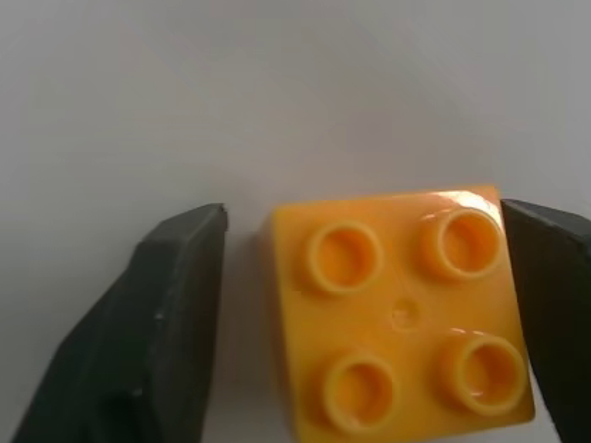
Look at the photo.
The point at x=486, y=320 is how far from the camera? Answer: 8.3 centimeters.
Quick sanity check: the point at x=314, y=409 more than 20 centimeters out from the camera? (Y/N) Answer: N.
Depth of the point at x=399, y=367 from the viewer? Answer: 8.2 centimeters.
